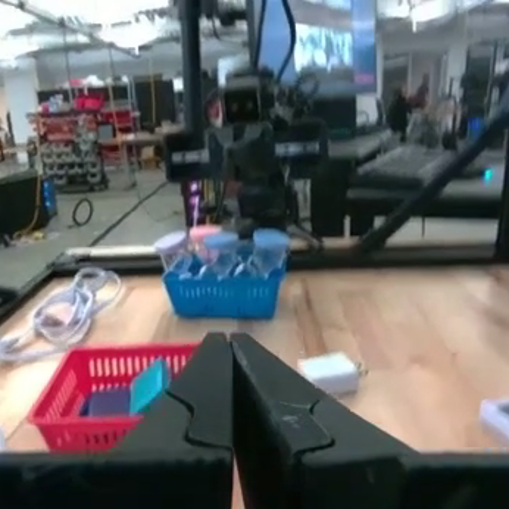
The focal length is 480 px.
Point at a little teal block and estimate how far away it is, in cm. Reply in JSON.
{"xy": [150, 383], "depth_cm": 39.1}
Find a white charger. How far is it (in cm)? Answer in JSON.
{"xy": [330, 369], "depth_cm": 43.3}
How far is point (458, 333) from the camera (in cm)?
52.5
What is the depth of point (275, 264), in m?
0.578
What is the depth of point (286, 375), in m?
0.082
